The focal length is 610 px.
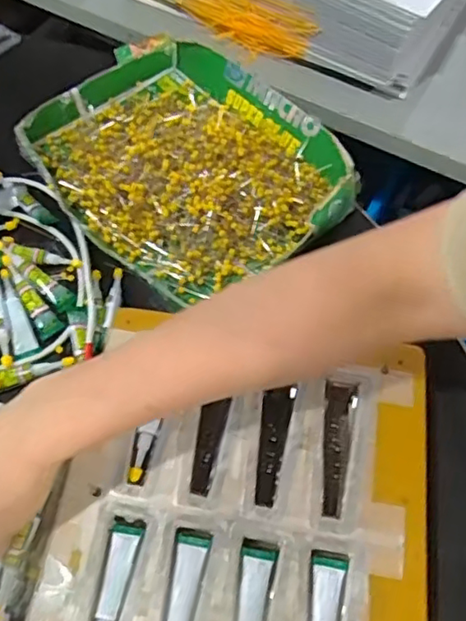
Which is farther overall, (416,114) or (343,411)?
(416,114)

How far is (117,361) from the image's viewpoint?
322mm

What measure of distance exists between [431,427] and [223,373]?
0.669 ft

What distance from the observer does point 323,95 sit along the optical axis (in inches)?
25.13

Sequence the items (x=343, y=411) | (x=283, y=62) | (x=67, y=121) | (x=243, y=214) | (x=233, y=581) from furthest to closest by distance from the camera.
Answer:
1. (x=283, y=62)
2. (x=67, y=121)
3. (x=243, y=214)
4. (x=343, y=411)
5. (x=233, y=581)

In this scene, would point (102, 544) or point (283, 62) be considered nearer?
point (102, 544)

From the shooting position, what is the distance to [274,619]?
1.149ft

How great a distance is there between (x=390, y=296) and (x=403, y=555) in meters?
0.166

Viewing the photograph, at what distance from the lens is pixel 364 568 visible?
36.6 cm

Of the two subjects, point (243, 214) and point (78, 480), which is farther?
point (243, 214)

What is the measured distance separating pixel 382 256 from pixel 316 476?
6.06 inches

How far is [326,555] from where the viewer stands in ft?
1.213

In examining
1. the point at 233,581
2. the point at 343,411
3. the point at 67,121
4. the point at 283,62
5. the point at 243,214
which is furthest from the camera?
the point at 283,62

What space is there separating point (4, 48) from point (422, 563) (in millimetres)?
603

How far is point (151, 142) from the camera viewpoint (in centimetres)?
53.6

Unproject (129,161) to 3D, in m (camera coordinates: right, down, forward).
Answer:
(-0.091, -0.132, 0.533)

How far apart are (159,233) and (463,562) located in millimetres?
335

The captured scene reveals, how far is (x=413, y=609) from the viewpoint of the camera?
1.172 feet

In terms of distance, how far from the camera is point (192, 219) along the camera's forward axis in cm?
51.3

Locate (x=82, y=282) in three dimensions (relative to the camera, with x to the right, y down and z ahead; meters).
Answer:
(-0.123, -0.023, 0.495)

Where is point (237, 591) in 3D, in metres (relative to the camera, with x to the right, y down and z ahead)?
(0.002, 0.165, 0.357)

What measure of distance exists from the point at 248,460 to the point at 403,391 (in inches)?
4.62

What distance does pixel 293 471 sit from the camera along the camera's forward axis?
393mm
